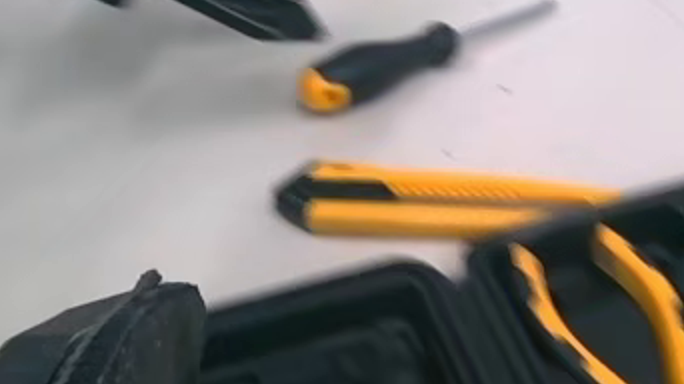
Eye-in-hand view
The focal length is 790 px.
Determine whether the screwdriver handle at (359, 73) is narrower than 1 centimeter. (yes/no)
No.
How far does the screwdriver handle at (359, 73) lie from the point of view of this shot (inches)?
13.6 inches.
